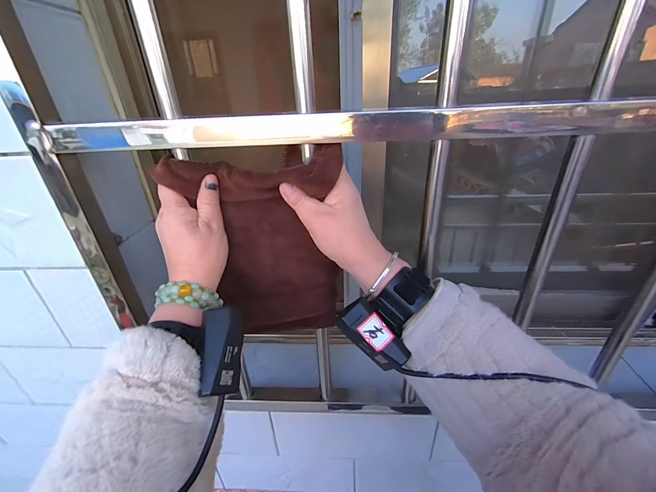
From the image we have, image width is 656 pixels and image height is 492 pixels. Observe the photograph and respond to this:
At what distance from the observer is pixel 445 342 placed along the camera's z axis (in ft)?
0.826

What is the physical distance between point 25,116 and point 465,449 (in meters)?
0.508

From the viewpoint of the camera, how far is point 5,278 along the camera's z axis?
0.368 metres

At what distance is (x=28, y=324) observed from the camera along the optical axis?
407 mm

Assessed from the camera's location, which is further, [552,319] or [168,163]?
[552,319]

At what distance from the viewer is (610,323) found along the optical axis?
52.2 centimetres

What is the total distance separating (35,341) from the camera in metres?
0.423

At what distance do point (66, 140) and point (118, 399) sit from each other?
239 mm

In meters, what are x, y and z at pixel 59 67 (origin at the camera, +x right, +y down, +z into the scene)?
(-0.297, -0.197, 0.328)

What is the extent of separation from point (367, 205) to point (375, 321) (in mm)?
260

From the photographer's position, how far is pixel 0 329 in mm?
415

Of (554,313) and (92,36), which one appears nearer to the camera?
(92,36)

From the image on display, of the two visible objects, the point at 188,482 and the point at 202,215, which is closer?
the point at 188,482

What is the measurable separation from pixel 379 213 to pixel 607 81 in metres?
0.298

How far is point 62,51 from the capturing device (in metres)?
0.331

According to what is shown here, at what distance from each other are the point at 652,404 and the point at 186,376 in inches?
24.24

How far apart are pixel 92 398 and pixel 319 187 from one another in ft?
0.767

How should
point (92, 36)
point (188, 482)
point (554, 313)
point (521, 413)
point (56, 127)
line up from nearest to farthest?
point (188, 482), point (521, 413), point (56, 127), point (92, 36), point (554, 313)

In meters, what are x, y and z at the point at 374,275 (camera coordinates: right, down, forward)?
(0.044, 0.028, 0.282)

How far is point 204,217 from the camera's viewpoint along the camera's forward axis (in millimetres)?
292

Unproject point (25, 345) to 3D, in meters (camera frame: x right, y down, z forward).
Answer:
(-0.436, 0.143, 0.428)

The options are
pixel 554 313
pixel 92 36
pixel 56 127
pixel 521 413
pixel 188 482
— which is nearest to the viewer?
pixel 188 482

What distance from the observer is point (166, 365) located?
0.223 meters
